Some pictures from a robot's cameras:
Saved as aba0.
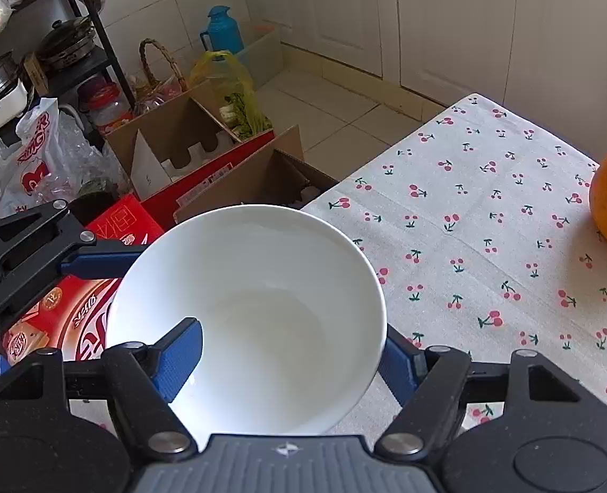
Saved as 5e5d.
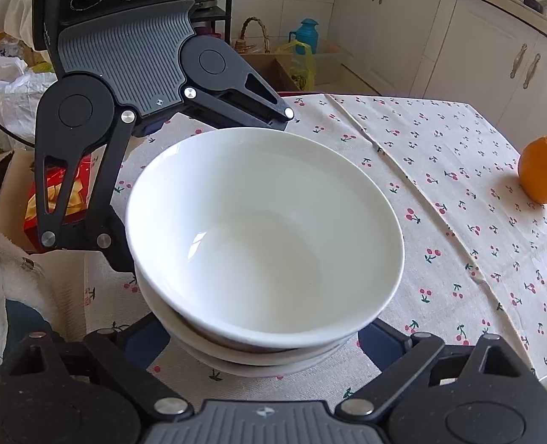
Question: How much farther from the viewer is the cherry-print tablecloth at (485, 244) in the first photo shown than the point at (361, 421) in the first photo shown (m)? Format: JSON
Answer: {"value_m": 0.061}

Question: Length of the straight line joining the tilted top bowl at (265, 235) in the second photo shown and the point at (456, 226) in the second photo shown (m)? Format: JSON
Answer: {"value_m": 0.211}

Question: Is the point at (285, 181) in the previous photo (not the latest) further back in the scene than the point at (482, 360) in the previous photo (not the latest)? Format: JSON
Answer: {"value": true}

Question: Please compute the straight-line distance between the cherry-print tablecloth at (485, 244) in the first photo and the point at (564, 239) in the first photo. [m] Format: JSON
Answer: {"value_m": 0.074}

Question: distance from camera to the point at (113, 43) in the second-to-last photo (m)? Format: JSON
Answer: {"value_m": 1.306}

